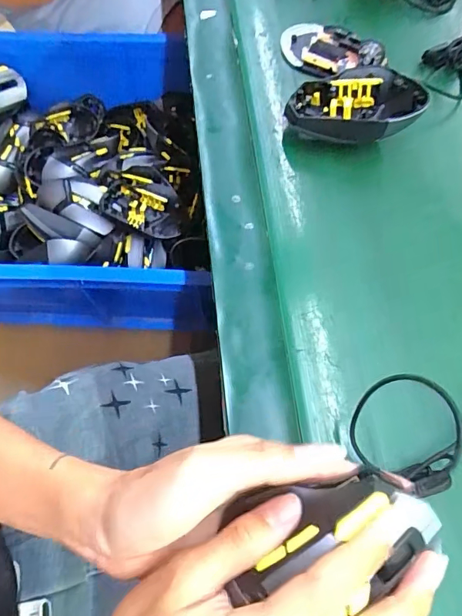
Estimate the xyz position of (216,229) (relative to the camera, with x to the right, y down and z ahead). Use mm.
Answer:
(-12, -68, 386)

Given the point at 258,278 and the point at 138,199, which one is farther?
the point at 138,199

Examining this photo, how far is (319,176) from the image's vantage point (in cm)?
40.1

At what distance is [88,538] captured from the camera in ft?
0.72

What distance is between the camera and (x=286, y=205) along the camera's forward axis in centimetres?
39.5

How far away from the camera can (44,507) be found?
230 mm

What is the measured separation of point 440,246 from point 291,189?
140 millimetres

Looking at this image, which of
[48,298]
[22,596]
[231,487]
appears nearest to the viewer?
[231,487]

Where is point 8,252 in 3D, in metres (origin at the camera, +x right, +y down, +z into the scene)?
(-0.307, -0.076, 0.618)

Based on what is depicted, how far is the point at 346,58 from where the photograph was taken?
1.445ft

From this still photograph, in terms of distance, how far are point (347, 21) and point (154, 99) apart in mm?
417

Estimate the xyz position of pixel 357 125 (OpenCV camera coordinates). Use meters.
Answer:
(0.109, -0.157, 0.384)

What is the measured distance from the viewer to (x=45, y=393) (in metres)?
0.43

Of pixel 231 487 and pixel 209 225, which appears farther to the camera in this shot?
pixel 209 225

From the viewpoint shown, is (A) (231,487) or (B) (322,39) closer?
(A) (231,487)

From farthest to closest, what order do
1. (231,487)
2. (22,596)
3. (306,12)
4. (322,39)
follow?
(306,12) > (322,39) > (22,596) > (231,487)

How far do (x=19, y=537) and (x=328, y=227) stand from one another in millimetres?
346

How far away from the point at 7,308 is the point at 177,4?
23.36 inches

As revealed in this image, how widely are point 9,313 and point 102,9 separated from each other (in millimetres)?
580

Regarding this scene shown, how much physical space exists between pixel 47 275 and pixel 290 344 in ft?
1.18

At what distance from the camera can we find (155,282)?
555 mm

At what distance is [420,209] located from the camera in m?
0.40

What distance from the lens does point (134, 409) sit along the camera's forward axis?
17.20 inches
